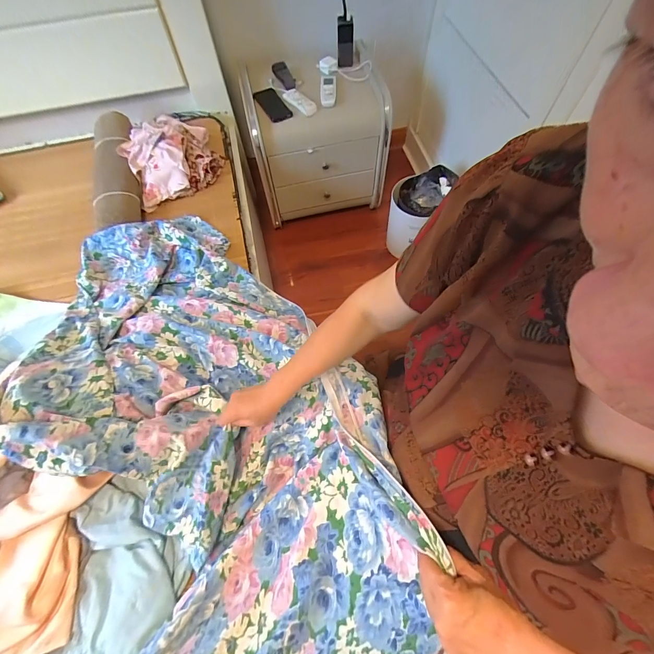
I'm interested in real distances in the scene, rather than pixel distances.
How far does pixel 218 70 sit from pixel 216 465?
1.300 metres

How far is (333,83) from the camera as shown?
3.952ft

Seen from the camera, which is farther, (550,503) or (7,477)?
(7,477)

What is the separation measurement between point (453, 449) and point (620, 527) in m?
0.128

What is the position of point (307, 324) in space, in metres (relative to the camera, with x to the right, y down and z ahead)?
(-0.047, -0.006, 0.781)

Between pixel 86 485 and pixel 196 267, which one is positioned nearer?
pixel 86 485

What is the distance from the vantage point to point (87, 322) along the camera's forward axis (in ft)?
2.427

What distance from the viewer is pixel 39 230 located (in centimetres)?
97.9

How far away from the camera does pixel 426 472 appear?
37.7 centimetres

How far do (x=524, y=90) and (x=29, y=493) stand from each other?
1845mm

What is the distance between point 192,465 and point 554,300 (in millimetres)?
598

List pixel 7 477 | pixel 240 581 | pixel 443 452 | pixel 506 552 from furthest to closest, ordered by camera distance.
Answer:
pixel 7 477
pixel 240 581
pixel 443 452
pixel 506 552

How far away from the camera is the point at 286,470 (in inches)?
24.02

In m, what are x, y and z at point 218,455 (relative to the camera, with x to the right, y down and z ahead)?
(-0.186, 0.221, 0.558)

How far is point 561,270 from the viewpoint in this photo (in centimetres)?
19.5

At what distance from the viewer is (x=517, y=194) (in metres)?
0.219

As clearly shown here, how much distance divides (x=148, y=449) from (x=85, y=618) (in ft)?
0.956

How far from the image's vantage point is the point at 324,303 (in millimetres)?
1278

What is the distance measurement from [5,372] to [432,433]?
0.828 m

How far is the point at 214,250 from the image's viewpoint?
0.839m

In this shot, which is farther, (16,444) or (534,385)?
(16,444)

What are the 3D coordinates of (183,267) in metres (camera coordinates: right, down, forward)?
(-0.382, -0.159, 0.868)

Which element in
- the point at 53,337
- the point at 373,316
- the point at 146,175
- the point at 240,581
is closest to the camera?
the point at 373,316
